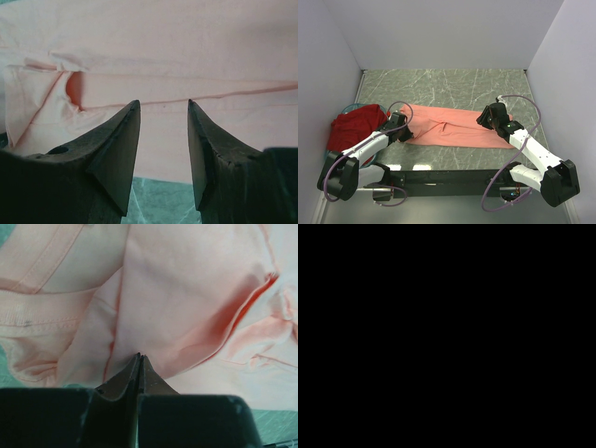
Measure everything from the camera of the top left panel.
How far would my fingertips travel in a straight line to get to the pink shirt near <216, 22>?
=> 11.7 centimeters.
